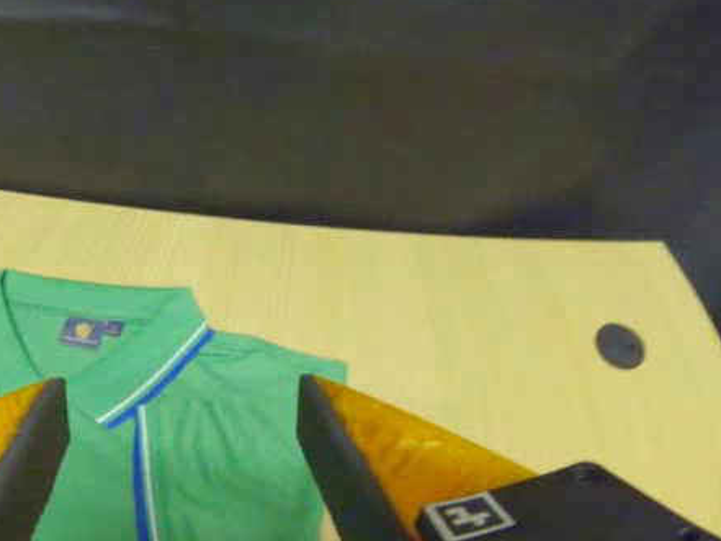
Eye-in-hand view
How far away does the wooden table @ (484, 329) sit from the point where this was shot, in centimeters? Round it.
41 centimeters, roughly.
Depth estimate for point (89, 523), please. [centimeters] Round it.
Estimated at 23 centimeters.
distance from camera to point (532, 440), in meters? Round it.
Looks like 0.34 meters.
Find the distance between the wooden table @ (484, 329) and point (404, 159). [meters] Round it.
They're about 0.17 meters apart.
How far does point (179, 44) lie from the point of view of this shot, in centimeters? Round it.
Around 32 centimeters.
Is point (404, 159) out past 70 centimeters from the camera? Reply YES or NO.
NO
